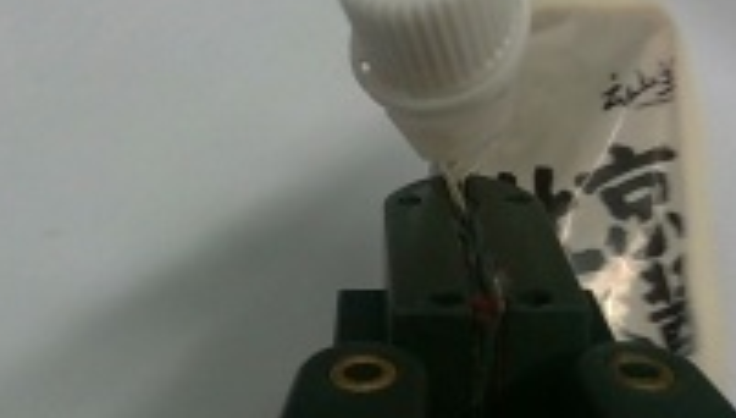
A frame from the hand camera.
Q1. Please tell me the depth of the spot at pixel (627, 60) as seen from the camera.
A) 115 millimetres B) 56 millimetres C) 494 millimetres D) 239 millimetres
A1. A

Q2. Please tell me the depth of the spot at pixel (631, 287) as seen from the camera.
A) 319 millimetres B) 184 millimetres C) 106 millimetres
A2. C

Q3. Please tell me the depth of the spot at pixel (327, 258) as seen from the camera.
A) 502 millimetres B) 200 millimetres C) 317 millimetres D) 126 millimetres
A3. B

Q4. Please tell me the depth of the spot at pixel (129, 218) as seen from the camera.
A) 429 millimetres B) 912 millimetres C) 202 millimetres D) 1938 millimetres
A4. C

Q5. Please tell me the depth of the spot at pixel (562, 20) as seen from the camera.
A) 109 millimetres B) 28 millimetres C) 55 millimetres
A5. A

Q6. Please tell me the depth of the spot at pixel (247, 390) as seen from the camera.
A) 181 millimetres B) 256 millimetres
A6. A

